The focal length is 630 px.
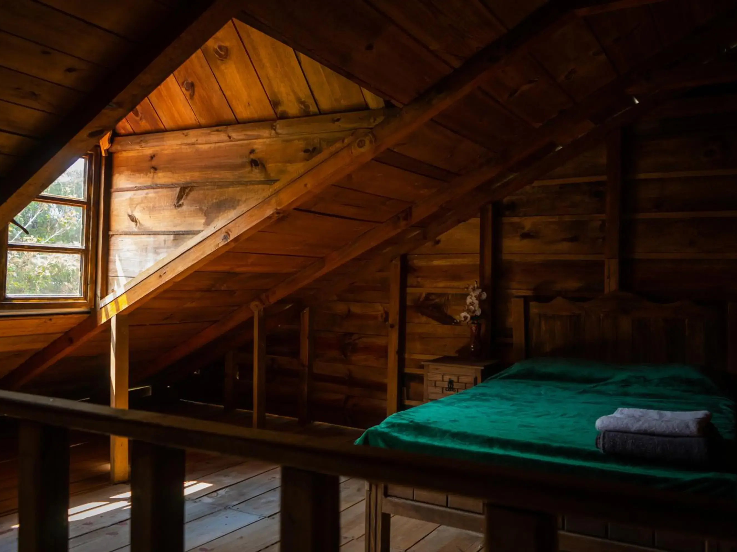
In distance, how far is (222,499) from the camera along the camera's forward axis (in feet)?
11.2

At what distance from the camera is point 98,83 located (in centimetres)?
183

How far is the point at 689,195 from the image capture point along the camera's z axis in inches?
149

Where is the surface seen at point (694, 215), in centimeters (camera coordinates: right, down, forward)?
(196, -36, 376)

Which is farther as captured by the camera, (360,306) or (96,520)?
(360,306)

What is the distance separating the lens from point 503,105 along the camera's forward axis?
3017 mm

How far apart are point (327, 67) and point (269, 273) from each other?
6.32ft

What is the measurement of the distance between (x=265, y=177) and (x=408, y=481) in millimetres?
2485

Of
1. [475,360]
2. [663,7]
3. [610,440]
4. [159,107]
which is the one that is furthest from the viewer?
[475,360]

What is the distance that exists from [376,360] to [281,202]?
2.23m

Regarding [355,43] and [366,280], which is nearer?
[355,43]

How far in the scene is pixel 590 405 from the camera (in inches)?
114

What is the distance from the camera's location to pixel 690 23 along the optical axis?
9.92 ft

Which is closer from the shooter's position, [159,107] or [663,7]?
[663,7]

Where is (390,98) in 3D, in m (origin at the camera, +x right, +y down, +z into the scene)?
(0.09, -0.72, 2.54)

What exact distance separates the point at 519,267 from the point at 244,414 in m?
2.69

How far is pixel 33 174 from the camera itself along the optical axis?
2028mm

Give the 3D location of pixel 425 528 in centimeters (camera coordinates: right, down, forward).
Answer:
(28, 124, 307)

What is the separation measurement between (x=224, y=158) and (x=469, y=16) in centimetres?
152

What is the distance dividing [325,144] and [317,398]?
9.26ft

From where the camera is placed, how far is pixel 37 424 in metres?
1.06

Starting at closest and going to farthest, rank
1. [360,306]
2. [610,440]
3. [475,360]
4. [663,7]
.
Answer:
[610,440], [663,7], [475,360], [360,306]

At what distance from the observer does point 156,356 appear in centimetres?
493
